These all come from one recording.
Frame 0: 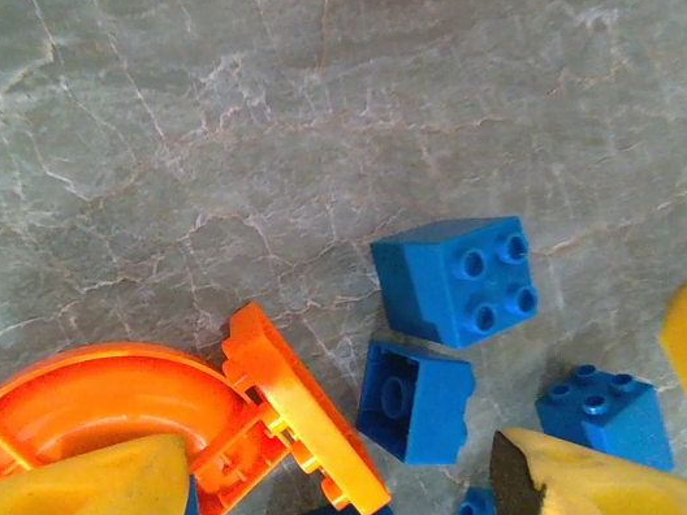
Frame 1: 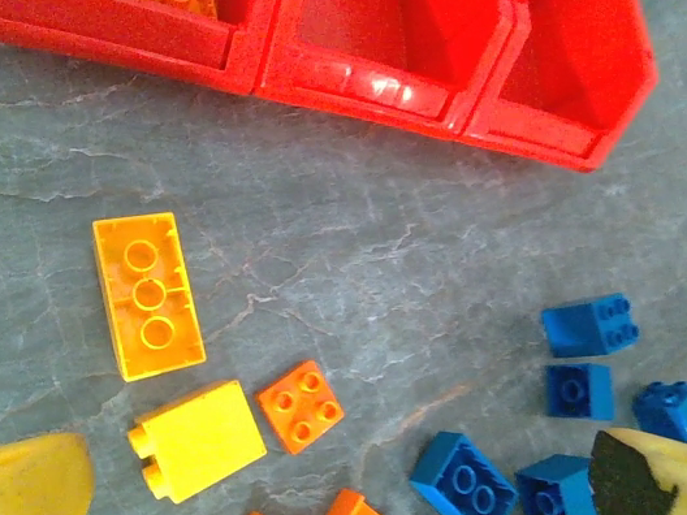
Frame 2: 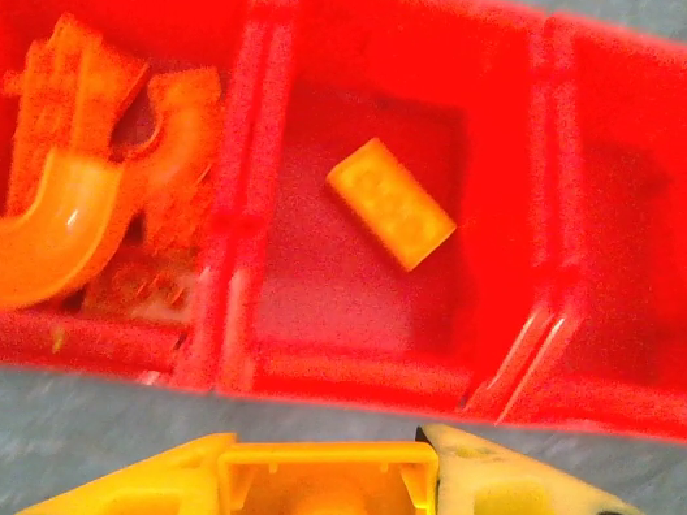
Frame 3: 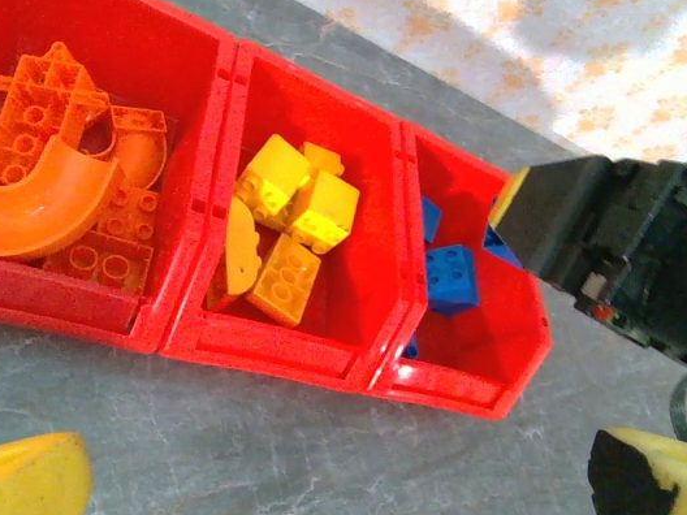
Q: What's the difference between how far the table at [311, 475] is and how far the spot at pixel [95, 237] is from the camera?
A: From the camera, the table at [311, 475] is more distant than the spot at pixel [95, 237] by 4.1 cm.
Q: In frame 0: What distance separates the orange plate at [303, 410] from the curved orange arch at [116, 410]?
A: The orange plate at [303, 410] and the curved orange arch at [116, 410] sit about 4.8 cm from each other.
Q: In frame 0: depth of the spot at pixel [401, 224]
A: Seen from the camera, the spot at pixel [401, 224] lies at a depth of 18.2 cm.
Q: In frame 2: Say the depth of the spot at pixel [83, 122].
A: Seen from the camera, the spot at pixel [83, 122] lies at a depth of 20.7 cm.
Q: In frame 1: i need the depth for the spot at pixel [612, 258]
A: The spot at pixel [612, 258] appears at a camera distance of 38.6 cm.
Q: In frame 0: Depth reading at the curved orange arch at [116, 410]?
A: Looking through the camera, the curved orange arch at [116, 410] is about 12.9 cm away.
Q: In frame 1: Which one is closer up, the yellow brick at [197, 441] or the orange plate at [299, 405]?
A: In the comparison between the yellow brick at [197, 441] and the orange plate at [299, 405], the closer to the camera is the yellow brick.
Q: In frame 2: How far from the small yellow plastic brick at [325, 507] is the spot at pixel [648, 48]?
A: The actual distance between the spot at pixel [648, 48] and the small yellow plastic brick at [325, 507] is close to 25.4 cm.
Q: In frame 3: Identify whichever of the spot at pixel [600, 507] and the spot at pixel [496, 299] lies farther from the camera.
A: Looking at the spot at pixel [600, 507] and the spot at pixel [496, 299], the one further back is the spot at pixel [496, 299].
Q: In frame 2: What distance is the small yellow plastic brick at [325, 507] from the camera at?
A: As far as I can tell, the small yellow plastic brick at [325, 507] is 8.0 cm from the camera.
